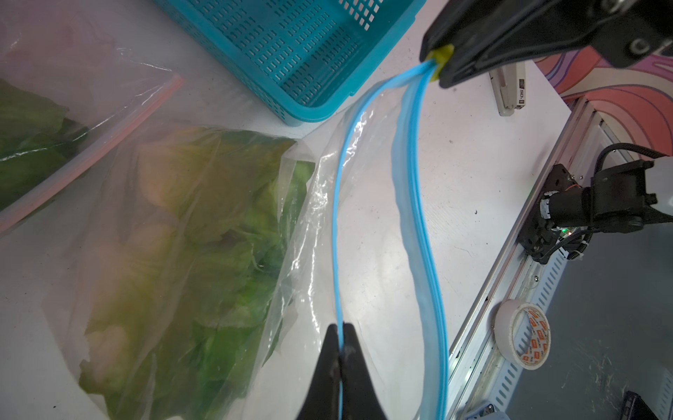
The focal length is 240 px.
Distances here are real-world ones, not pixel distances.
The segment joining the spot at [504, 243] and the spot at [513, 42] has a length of 40 centimetres.
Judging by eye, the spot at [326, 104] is 24 centimetres from the camera.
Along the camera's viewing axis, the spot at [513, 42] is 10 centimetres out.
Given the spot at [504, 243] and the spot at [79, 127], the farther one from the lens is the spot at [504, 243].
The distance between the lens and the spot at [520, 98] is 43 centimetres.
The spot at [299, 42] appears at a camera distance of 35 centimetres.
